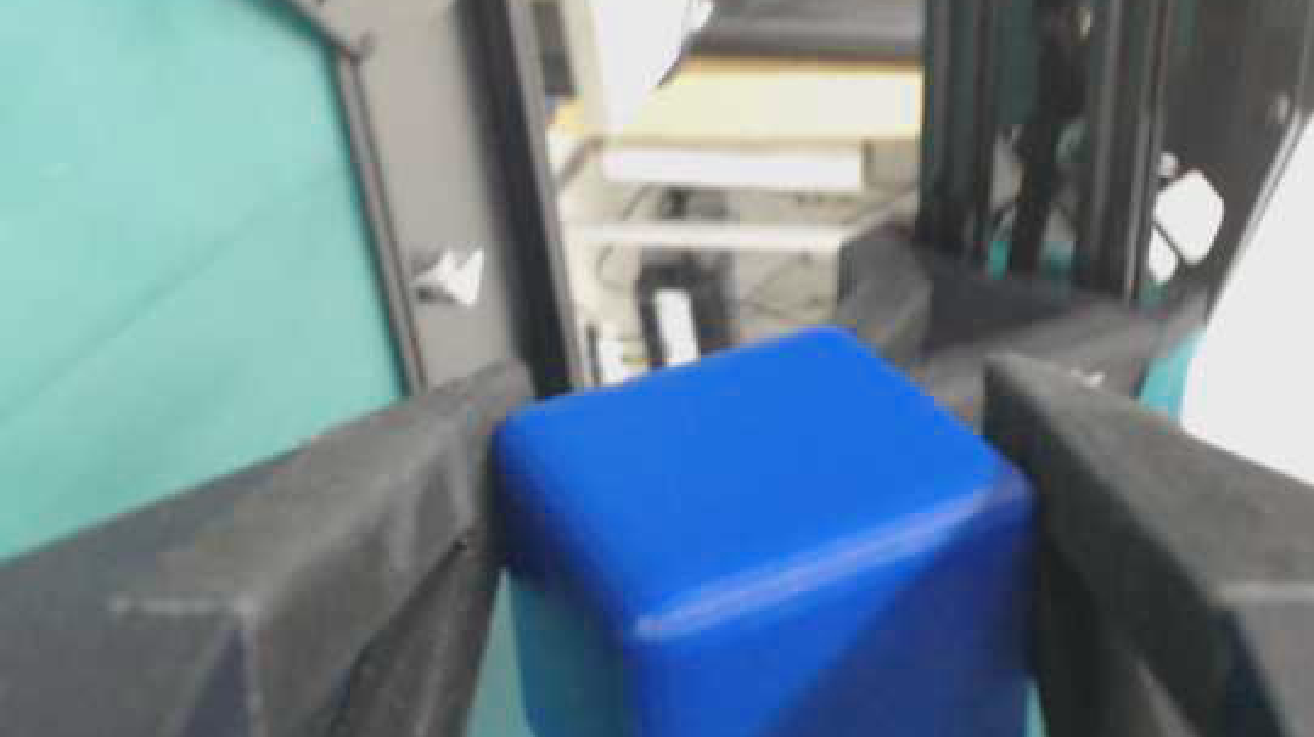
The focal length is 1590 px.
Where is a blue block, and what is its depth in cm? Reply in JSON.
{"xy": [770, 555], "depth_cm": 12.7}
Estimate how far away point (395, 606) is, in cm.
11.9
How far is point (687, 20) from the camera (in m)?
1.085
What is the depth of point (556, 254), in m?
0.817
